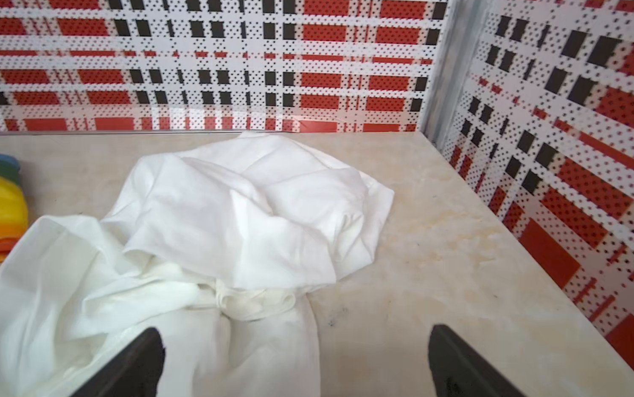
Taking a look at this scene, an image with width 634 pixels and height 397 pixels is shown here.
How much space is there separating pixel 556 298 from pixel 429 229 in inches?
4.34

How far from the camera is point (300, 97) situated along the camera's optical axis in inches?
19.19

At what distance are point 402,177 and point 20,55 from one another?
0.591m

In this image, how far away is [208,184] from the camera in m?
0.202

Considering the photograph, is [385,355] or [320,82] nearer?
[385,355]

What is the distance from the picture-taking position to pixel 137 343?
9.0cm

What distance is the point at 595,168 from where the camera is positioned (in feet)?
0.932

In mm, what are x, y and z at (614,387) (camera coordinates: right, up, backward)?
(196, -117, -209)

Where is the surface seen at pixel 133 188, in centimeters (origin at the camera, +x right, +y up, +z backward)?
(-15.6, 0.8, -23.2)

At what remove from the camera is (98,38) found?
399 millimetres

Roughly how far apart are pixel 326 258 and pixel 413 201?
0.178m

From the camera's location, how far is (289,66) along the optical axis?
45.8cm

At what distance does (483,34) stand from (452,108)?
10.7cm

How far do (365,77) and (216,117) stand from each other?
10.49 inches

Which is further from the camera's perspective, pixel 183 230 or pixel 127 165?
pixel 127 165

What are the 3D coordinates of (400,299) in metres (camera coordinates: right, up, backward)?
(0.068, -0.077, -0.246)

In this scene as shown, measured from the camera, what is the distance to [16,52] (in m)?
0.393

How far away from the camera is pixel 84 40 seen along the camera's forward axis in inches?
15.64

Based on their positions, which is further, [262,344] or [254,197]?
[254,197]

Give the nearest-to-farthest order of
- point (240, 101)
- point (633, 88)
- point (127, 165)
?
point (633, 88) → point (127, 165) → point (240, 101)

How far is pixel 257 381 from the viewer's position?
0.530 ft

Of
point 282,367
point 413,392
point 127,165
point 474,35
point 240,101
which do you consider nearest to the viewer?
point 282,367

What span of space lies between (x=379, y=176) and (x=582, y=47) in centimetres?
22.8
